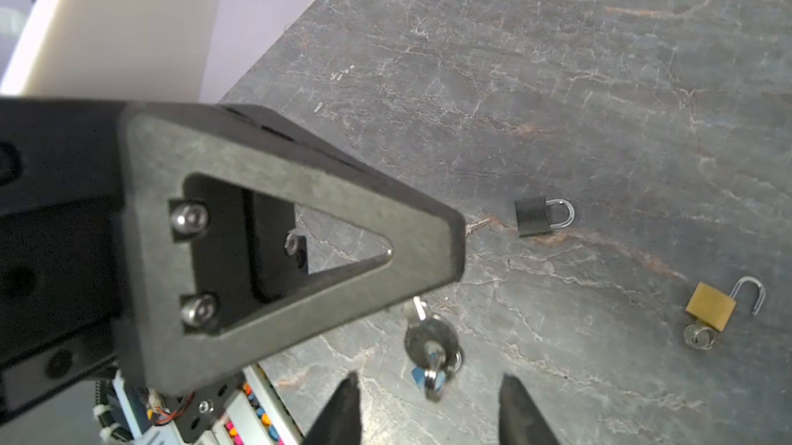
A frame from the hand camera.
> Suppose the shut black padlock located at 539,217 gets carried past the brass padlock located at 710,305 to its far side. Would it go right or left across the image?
Right.
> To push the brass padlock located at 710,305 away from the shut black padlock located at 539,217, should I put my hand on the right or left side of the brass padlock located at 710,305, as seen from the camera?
Left.
